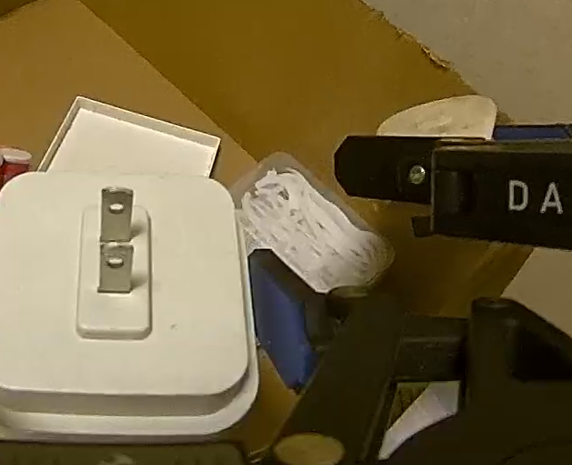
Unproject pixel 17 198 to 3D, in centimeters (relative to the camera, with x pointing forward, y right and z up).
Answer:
(13.3, -5.7, 0.6)

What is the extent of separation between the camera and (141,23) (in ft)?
1.273

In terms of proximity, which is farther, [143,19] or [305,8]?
[143,19]

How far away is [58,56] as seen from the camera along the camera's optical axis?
1.265 ft

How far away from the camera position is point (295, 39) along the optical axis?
0.313 metres

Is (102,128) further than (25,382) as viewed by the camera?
Yes

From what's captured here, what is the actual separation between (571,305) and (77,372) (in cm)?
84.8

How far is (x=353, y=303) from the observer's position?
0.106 meters

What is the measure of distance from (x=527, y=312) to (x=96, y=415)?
0.251 feet

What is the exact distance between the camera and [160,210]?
14.1 cm

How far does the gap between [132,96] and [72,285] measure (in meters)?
0.281

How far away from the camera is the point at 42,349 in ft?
0.379

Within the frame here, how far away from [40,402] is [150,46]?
0.321m

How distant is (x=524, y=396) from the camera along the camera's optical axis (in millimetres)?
77

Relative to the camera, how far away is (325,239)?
33.3 centimetres

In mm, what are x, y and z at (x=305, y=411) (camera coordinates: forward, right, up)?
(76, 3, -21)

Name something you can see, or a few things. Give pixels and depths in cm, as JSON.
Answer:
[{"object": "cardboard box", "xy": [312, 32], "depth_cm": 30.3}, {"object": "square white charger", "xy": [113, 362], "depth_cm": 11.7}]

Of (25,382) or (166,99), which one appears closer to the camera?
(25,382)
